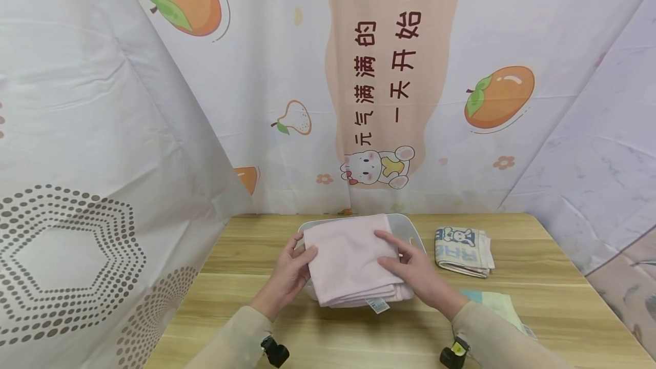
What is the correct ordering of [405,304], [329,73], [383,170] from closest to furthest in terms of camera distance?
[329,73] → [405,304] → [383,170]

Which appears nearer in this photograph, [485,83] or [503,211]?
[485,83]

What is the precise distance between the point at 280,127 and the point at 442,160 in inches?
17.06

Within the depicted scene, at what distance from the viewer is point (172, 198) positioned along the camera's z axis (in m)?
0.589

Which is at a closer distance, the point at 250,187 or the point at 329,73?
the point at 329,73

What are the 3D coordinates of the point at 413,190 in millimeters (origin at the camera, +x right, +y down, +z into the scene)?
(247, 18, 712)

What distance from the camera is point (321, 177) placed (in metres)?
0.690

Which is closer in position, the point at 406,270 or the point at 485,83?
the point at 406,270

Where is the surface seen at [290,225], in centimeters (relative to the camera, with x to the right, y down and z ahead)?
(-14.1, 15.4, 81.2)

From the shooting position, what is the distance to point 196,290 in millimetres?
633

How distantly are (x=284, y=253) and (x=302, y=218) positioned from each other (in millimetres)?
365

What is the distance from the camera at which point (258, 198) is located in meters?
0.805

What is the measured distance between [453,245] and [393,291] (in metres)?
0.312

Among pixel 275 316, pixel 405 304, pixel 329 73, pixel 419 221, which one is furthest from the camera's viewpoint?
pixel 419 221

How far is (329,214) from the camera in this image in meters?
0.829

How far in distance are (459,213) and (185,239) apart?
812 mm

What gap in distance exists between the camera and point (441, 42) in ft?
1.431

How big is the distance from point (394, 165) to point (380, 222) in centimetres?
23.1

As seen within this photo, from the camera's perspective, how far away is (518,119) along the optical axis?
0.542m

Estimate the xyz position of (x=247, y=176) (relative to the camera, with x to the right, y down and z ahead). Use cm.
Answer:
(-22.8, -2.5, 64.9)

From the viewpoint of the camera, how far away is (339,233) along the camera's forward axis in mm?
481

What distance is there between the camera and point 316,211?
0.828 meters

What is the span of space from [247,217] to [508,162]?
0.819 m
